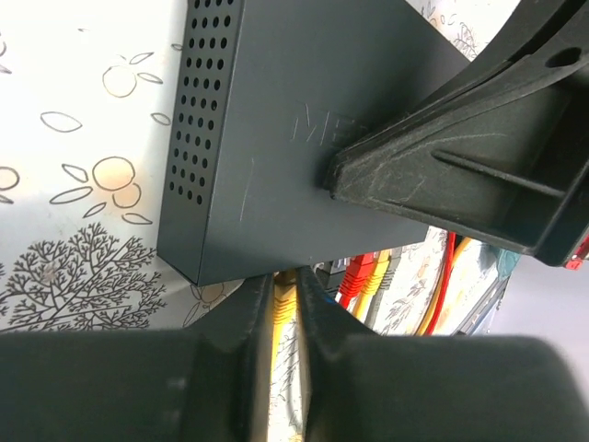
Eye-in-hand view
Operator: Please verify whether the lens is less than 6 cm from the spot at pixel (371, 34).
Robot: No.
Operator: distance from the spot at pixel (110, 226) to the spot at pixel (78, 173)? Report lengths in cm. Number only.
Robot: 1.7
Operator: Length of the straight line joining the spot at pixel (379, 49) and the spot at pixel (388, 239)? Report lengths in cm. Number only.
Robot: 8.7
